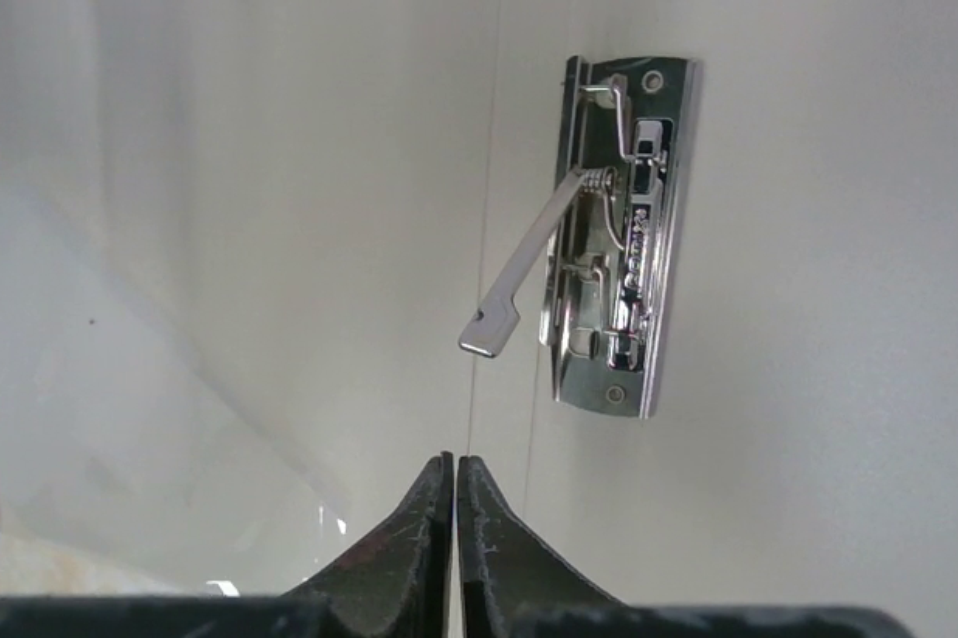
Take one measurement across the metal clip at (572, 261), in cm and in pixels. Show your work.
Physical size ~ 9.6 cm
Endpoints: (553, 397), (600, 62)
Apparent size = sqrt((600 - 553)**2 + (397 - 62)**2) = 338 px
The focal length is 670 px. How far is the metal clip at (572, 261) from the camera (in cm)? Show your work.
Distance from the camera = focal length * physical size / apparent size = 670 * 9.6 / 338 = 19.0 cm
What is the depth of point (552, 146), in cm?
19.2
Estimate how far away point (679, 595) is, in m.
0.20
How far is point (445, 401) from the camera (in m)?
0.22
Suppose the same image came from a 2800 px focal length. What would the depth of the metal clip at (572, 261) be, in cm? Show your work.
Distance from the camera = focal length * physical size / apparent size = 2800 * 9.6 / 338 = 79.5 cm
